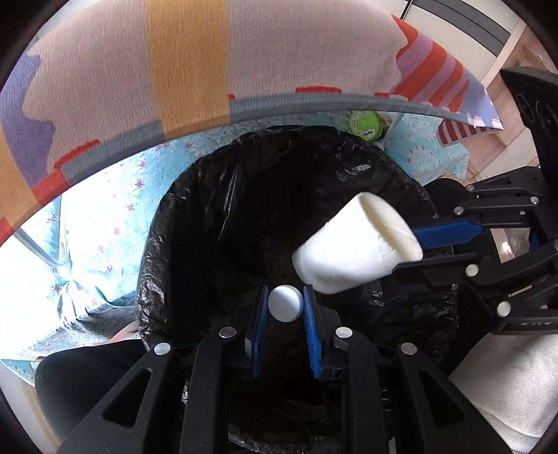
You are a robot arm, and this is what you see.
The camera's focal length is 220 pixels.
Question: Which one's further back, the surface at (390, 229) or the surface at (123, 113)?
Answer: The surface at (390, 229)

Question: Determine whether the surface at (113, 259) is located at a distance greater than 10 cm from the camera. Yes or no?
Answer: Yes

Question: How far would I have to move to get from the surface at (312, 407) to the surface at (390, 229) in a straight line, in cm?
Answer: 14.4 cm

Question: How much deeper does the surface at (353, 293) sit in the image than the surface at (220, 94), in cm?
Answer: 15.7 cm

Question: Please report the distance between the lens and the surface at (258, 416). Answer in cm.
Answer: 10.6 cm

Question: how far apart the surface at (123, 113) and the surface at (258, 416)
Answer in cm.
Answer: 17.4 cm

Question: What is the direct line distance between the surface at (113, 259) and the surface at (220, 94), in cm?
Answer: 28.5 cm

